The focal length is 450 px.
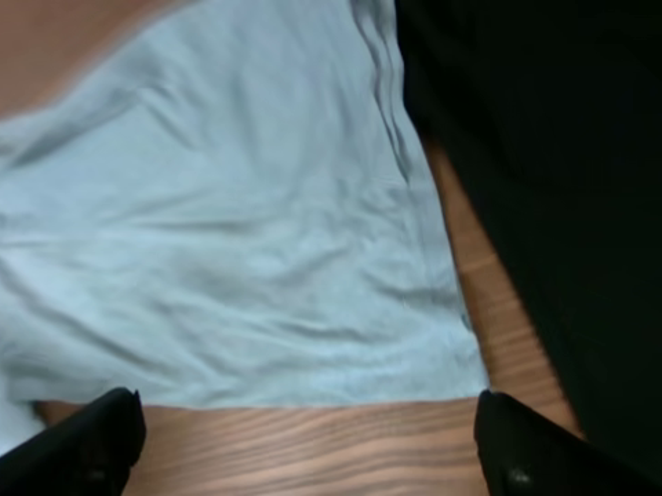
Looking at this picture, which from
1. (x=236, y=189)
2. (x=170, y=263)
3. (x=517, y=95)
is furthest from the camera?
(x=170, y=263)

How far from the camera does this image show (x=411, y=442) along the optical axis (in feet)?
1.090

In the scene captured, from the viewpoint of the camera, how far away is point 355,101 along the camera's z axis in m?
0.287

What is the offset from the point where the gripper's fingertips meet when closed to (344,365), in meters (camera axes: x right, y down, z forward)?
(0.014, 0.053, 0.239)

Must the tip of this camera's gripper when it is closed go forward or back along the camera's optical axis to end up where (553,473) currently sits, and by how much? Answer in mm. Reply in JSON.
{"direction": "back", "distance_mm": 26}

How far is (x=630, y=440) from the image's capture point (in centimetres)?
28.5

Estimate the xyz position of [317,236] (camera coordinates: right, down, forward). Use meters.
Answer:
(-0.010, -0.008, 0.316)

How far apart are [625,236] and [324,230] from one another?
0.180 m

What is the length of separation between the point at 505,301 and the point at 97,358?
35.8cm

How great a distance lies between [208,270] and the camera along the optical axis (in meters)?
0.350

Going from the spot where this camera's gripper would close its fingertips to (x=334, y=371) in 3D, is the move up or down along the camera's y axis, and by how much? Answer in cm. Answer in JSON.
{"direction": "down", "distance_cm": 5.8}

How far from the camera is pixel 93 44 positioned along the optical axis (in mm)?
334

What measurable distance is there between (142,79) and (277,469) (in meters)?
0.332

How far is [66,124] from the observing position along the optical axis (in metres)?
0.359

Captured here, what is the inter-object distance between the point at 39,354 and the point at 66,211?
0.161 m

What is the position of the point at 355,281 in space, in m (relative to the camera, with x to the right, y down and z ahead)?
(0.016, 0.024, 0.316)

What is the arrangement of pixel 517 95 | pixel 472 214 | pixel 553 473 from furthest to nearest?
1. pixel 472 214
2. pixel 517 95
3. pixel 553 473

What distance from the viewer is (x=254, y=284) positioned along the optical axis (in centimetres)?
34.0

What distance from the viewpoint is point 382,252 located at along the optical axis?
30.5 centimetres

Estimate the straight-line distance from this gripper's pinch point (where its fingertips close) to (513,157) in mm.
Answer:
223

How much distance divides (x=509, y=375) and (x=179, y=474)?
311 millimetres

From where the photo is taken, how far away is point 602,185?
10.15 inches

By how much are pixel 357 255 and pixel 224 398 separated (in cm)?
17.6

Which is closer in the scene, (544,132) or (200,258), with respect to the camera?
(544,132)

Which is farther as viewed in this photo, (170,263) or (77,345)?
(77,345)

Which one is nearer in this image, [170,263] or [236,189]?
[236,189]

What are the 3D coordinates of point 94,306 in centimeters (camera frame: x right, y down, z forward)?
(-21.5, 5.3, 39.4)
